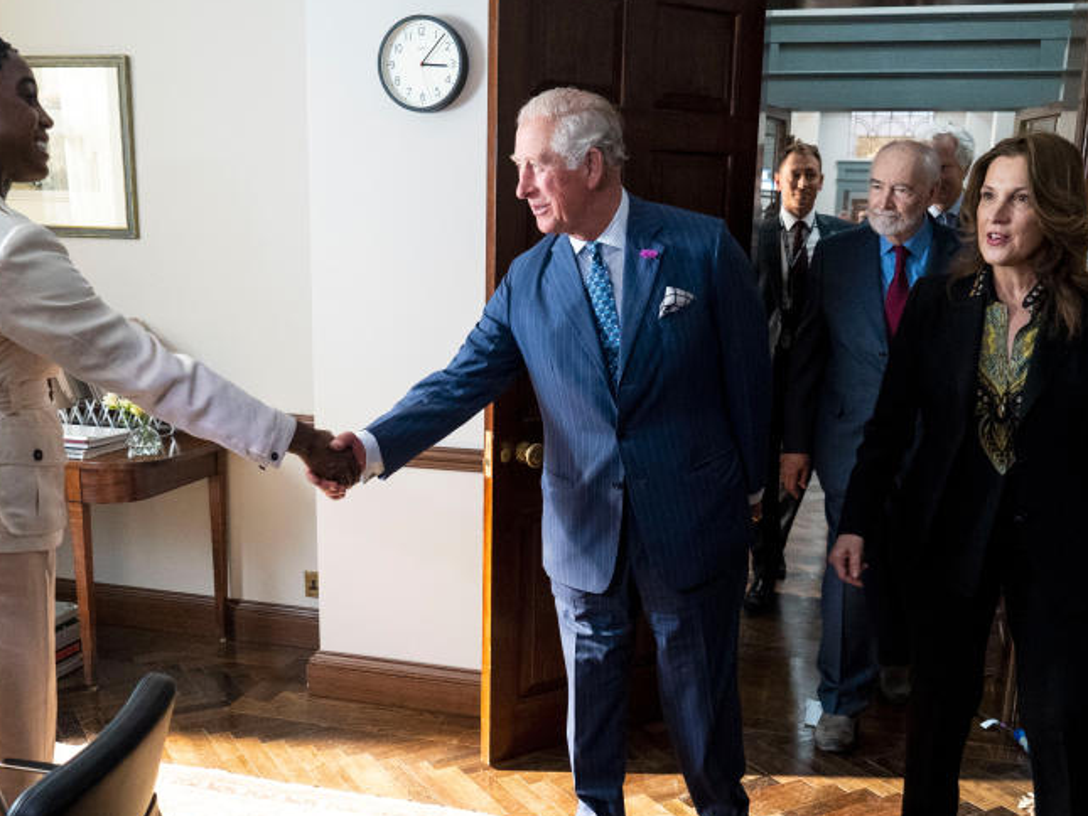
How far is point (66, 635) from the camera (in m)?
4.109
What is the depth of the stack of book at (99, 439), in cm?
396.3
